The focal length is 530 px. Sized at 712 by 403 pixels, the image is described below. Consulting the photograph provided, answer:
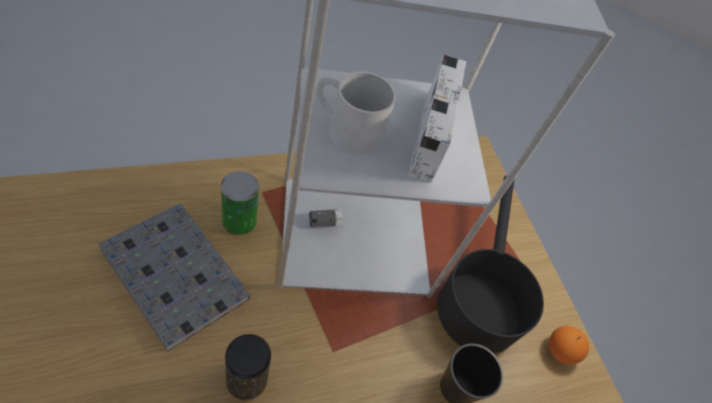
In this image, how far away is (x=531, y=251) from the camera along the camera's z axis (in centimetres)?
112.1

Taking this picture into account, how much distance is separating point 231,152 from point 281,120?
265mm

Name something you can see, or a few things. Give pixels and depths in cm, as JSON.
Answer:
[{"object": "pot", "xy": [491, 294], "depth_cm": 103.6}, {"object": "book", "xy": [174, 274], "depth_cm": 92.4}, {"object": "box", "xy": [437, 119], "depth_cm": 72.3}, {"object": "cup", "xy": [471, 375], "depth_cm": 92.4}]

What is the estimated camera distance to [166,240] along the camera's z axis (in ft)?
3.145

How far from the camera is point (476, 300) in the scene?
102.3 centimetres

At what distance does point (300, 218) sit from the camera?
105.2cm

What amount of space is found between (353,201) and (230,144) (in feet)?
3.547

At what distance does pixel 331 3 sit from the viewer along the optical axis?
2680mm

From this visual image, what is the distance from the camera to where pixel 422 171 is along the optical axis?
2.473 ft

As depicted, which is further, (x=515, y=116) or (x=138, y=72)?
(x=515, y=116)

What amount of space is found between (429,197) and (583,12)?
1.022 ft

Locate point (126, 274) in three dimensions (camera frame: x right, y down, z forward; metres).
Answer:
(-0.393, 0.126, 0.908)

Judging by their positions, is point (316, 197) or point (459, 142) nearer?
point (459, 142)

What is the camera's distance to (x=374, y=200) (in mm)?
1112

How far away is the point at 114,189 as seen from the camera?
102.2 centimetres

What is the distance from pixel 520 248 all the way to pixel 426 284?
24.5 centimetres

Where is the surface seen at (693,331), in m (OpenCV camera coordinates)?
(1.236, 0.476, 1.944)

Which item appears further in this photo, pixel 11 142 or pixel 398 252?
pixel 11 142
